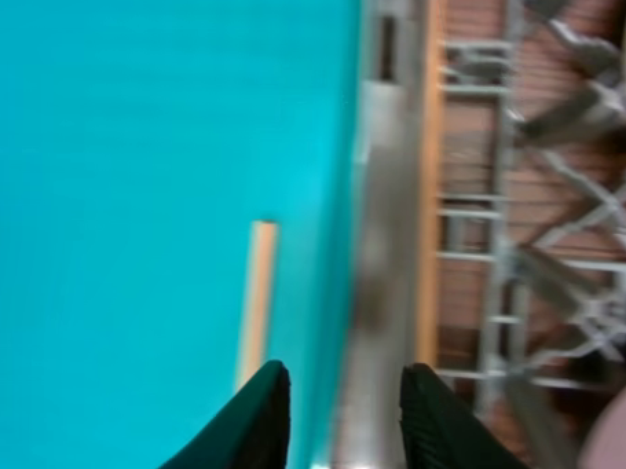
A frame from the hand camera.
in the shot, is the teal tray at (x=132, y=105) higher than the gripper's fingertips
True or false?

true

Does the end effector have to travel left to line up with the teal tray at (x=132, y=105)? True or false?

true

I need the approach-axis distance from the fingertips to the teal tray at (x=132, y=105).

about 16.2 cm

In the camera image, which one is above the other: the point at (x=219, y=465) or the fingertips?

the fingertips

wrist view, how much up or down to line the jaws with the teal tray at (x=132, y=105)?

up 3.1 cm

